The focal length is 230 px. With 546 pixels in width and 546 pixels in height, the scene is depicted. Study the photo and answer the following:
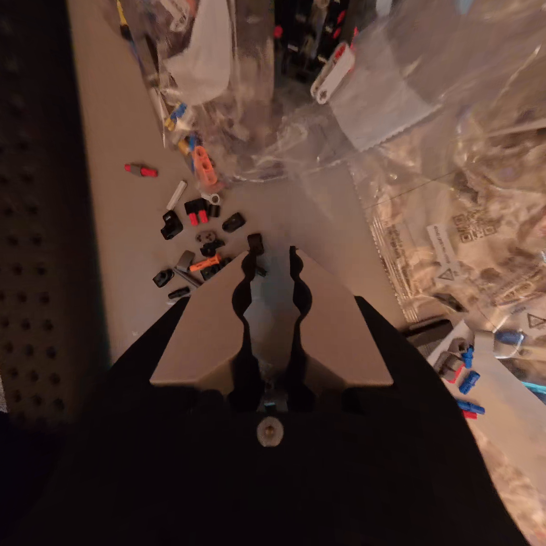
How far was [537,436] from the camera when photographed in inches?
5.37

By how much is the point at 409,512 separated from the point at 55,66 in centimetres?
28.0

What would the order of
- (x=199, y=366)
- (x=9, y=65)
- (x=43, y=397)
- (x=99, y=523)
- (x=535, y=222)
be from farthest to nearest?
(x=43, y=397) → (x=9, y=65) → (x=535, y=222) → (x=199, y=366) → (x=99, y=523)

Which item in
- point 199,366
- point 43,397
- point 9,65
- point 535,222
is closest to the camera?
point 199,366

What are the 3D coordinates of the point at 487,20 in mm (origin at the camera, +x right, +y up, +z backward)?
(111, 130, -118)

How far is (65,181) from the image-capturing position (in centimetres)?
16.6

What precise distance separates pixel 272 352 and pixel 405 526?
134 mm

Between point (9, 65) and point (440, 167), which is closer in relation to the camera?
point (440, 167)

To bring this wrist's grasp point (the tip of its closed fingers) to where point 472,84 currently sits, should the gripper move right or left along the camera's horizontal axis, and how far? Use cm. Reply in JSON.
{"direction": "right", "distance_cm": 10.5}

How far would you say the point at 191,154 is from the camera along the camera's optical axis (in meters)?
0.156

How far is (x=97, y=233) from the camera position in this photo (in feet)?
0.597

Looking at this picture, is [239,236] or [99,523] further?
[239,236]

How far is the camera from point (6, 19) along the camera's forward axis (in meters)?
0.148

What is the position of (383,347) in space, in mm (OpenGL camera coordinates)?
(35, -24, -73)

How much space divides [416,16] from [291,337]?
0.200 meters

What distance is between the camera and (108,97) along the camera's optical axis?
16.6 centimetres

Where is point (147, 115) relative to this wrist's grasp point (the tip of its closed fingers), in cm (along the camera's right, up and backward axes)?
(-9.0, 9.7, -1.1)

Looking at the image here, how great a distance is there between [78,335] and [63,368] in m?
0.027

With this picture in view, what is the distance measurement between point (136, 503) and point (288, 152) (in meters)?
0.166

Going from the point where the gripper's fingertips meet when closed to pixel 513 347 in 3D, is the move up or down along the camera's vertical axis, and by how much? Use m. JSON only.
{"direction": "down", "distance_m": 0.057}

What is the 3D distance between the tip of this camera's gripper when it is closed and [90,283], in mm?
149

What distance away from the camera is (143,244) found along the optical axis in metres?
0.177

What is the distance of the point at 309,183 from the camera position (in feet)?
0.494

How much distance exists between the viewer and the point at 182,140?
0.506 ft

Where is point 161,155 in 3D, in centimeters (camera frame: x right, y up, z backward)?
(-8.1, 8.5, -16.6)

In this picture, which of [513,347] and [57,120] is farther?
[57,120]

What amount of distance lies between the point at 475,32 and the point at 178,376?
0.210m
